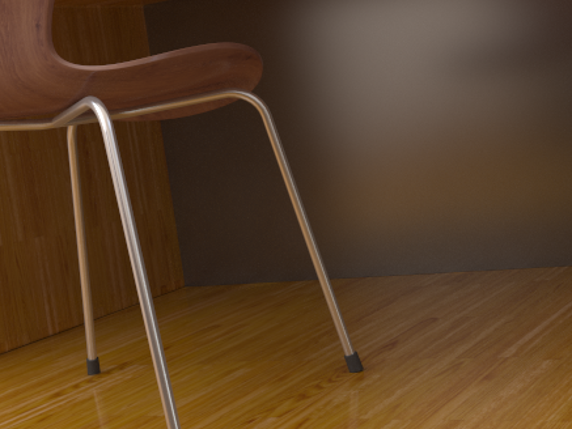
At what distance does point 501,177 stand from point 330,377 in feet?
2.20

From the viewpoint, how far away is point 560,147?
1.87 metres

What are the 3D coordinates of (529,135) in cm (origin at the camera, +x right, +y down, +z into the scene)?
(40, -13, 190)

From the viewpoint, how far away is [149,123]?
7.33 ft

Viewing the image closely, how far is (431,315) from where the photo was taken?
1665 millimetres

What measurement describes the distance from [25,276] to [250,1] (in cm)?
64

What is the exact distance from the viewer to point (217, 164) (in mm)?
2211

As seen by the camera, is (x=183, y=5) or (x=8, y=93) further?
(x=183, y=5)

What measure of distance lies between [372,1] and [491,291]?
56 centimetres

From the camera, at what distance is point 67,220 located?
2014 millimetres

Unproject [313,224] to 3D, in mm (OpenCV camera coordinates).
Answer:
(50, 17, 2126)

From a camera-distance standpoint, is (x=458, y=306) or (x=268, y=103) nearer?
(x=458, y=306)

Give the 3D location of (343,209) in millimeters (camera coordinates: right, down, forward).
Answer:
(104, -9, 2091)

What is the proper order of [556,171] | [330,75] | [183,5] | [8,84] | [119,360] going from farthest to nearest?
[183,5]
[330,75]
[556,171]
[119,360]
[8,84]

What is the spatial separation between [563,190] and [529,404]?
79cm

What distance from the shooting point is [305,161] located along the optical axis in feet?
6.94

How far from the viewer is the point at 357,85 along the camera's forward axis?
6.68ft

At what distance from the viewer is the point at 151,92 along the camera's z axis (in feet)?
4.02

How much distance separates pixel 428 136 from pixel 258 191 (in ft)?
1.19

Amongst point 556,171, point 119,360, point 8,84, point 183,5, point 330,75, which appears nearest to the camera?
point 8,84

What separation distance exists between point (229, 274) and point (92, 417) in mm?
883

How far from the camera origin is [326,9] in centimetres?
204
